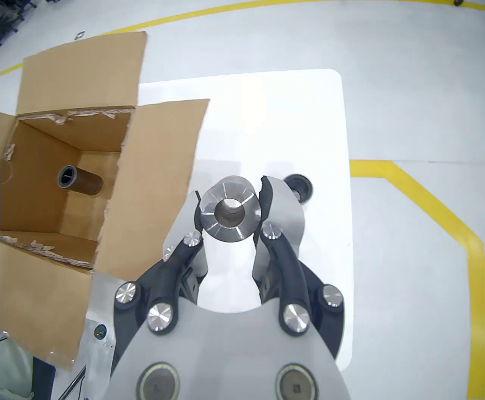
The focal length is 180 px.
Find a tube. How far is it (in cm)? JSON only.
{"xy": [81, 182], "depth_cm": 37.3}
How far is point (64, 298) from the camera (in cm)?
21.2
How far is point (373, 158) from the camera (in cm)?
91.3
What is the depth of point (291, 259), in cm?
7.6
